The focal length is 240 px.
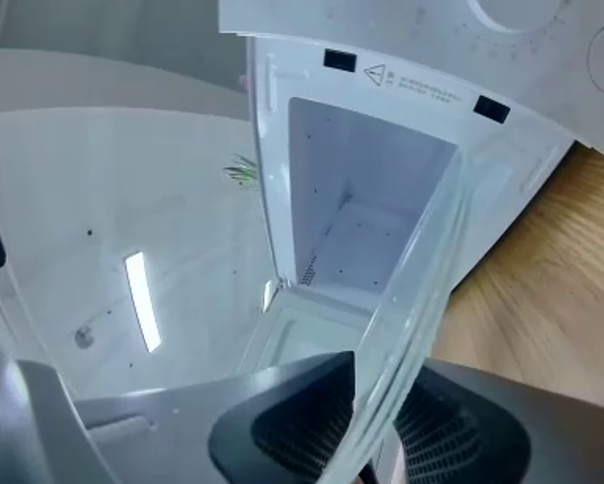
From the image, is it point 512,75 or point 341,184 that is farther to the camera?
point 341,184

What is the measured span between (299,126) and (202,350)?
14.435ft

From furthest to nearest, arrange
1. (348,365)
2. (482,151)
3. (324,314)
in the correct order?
1. (324,314)
2. (482,151)
3. (348,365)

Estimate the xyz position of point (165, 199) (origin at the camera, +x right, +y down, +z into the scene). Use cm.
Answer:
(-160.5, -46.7, 273.6)

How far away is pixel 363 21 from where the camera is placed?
8.3 cm

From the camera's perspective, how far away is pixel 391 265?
0.420 m

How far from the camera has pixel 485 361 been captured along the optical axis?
15.4cm

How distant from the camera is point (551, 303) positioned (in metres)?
0.096

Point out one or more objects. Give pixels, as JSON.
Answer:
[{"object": "plate", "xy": [421, 288]}]

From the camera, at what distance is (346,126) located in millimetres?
380

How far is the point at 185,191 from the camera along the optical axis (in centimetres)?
294.7

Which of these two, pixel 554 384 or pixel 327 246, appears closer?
pixel 554 384

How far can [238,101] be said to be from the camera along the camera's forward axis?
67.35 inches

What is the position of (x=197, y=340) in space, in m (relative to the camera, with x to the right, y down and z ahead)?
(-1.700, 1.521, 3.700)

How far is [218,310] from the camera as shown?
3978 mm

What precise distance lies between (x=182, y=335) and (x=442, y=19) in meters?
4.052

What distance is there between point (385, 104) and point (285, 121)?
3.21 inches

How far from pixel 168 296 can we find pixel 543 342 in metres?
3.573
